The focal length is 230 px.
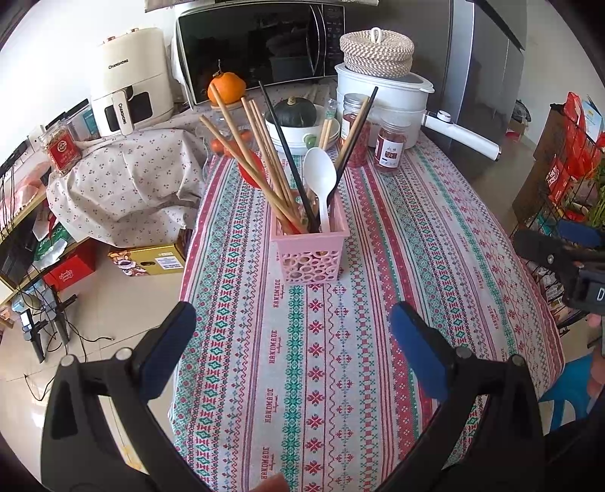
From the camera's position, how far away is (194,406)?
195 millimetres

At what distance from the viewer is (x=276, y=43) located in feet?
1.426

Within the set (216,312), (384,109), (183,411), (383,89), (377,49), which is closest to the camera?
(183,411)

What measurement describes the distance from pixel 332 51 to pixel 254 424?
0.804 metres

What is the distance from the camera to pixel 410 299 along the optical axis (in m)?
0.271

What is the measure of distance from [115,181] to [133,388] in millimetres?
618

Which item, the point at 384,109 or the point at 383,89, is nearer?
the point at 383,89

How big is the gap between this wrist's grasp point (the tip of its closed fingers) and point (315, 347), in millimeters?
147

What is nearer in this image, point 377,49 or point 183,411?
point 183,411

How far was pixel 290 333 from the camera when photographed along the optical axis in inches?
10.09

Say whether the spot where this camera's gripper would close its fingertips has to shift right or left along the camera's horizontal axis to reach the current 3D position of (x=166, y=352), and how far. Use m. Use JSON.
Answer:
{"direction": "left", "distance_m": 0.050}

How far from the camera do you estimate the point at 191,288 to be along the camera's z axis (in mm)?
299

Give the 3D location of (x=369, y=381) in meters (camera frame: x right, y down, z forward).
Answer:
(0.085, 0.158, 0.211)

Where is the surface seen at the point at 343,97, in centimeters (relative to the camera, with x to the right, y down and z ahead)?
(11.5, -31.9, 45.0)

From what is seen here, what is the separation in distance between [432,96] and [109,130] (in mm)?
910

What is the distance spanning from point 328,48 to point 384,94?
0.281m

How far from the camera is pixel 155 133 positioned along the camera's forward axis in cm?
47.1

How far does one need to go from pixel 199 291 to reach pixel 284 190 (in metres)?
0.177

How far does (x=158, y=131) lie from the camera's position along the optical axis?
47.4cm

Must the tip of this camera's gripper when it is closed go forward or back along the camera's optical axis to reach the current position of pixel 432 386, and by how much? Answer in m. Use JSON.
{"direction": "back", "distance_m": 0.069}

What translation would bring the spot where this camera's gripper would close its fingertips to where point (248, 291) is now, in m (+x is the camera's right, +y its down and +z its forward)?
(-0.057, 0.035, 0.165)

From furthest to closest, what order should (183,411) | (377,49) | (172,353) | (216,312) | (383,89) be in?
(383,89)
(377,49)
(216,312)
(183,411)
(172,353)

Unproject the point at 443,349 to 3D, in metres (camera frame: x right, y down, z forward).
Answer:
(0.057, 0.042, 0.066)

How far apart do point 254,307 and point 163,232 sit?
54.8cm

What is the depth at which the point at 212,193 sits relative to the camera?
420 mm

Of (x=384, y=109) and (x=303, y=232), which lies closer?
(x=303, y=232)

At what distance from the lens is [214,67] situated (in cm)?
41.7
